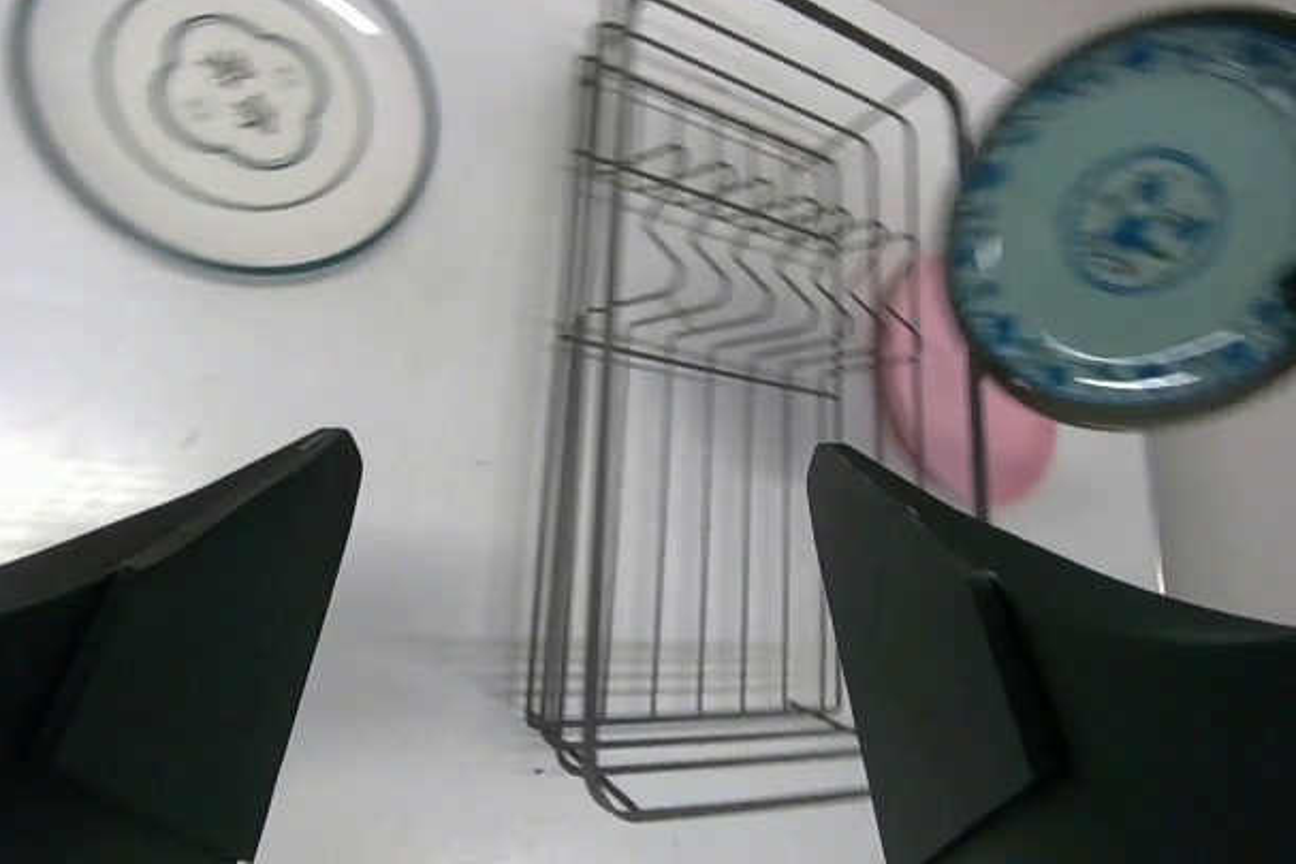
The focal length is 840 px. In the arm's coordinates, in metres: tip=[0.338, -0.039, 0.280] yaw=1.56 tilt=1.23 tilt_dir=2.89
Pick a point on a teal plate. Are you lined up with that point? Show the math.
Teal plate: at (1121, 235)
Where the gripper would land if it went straight down: (270, 533)
Error right in the image ≈ 0.235 m
Error up in the image ≈ 0.105 m
Image right, in the arm's axes = (cos(yaw), sin(yaw)) = (cos(1.56), sin(1.56)) = (0.011, 1.000)
Image up, in the arm's axes = (-sin(yaw), cos(yaw)) = (-1.000, 0.011)
Move = error right × image right + error up × image up = 0.235 × (0.011, 1.000) + 0.105 × (-1.000, 0.011) = (-0.102, 0.236) m
New position = tip + move = (0.338, -0.039) + (-0.102, 0.236) = (0.236, 0.197) m
Distance to move = √((-0.102)² + 0.236²) = 0.257 m
Lined up (within 0.02 m)? 0.257 ≥ 0.02, so no
